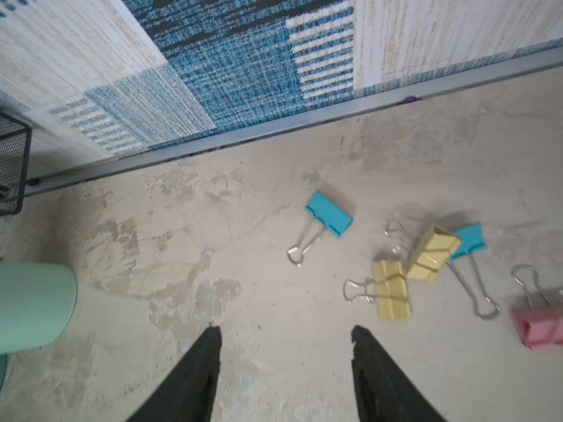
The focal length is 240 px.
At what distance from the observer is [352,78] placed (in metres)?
0.31

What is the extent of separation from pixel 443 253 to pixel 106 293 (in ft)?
1.35

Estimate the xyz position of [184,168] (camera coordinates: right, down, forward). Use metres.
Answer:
(-0.146, -0.059, 0.360)

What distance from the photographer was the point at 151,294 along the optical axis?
1.033ft

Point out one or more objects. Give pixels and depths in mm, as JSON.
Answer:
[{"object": "lone teal clip", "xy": [328, 216], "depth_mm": 265}, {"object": "pink clip", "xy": [557, 325], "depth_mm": 186}]

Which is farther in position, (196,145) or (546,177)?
(196,145)

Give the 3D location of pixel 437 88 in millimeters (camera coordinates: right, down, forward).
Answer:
(200, -147, 300)

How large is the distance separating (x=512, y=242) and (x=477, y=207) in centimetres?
4.2

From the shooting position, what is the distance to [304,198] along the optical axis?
0.29 metres

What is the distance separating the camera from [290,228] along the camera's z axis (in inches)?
11.36

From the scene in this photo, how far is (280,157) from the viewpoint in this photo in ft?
1.05

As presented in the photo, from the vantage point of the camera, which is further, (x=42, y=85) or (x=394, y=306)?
(x=42, y=85)

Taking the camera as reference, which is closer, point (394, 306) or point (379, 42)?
point (394, 306)

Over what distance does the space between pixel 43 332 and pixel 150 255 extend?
0.16 m

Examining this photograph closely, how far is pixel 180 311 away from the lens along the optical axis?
297 millimetres

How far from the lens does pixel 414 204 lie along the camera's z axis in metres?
0.26

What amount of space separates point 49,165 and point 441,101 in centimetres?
63.4

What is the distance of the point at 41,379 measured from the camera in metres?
0.32
